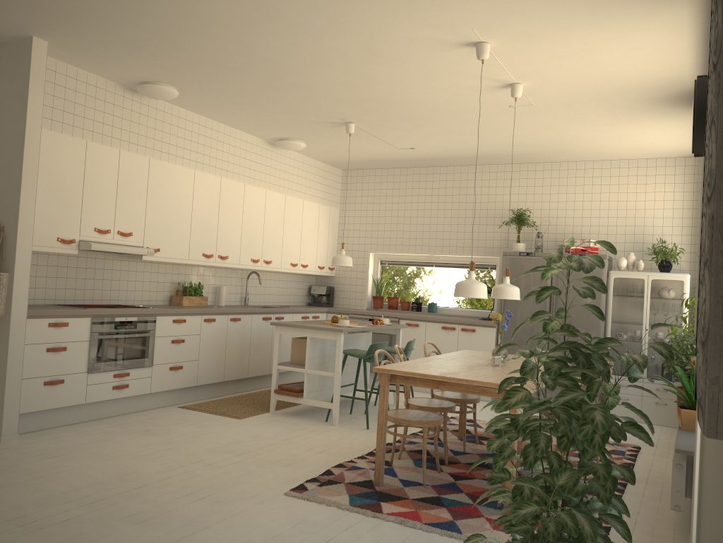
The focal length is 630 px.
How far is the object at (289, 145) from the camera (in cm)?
737.4
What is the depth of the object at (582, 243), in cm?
713.8
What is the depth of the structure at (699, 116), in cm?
289.1
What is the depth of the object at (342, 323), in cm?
614.0
